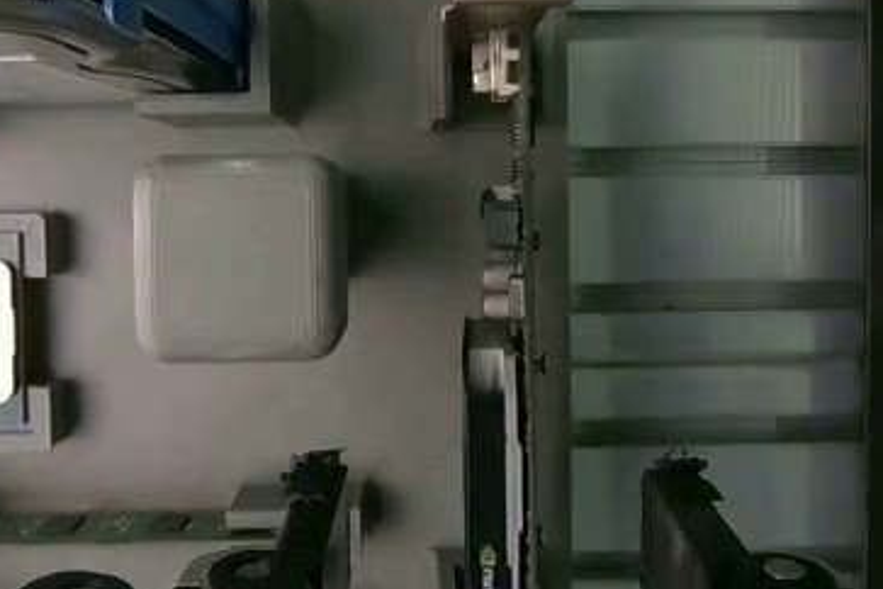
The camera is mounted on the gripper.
Prompt: what is distance of the graphics card to the camera
[cm] Tell me briefly.
Response: Depth: 20.2 cm.

Prompt: Depth reading at the grey tray? [cm] Tell me briefly.
Response: Around 13.2 cm.

Prompt: Find the true width of the grey tray. [cm] Answer in a sentence.
Response: I'd say 2.9 cm.

Prompt: What's the range from the camera to the black cooler? [cm] Tell me briefly.
Response: Roughly 20.0 cm from the viewpoint.

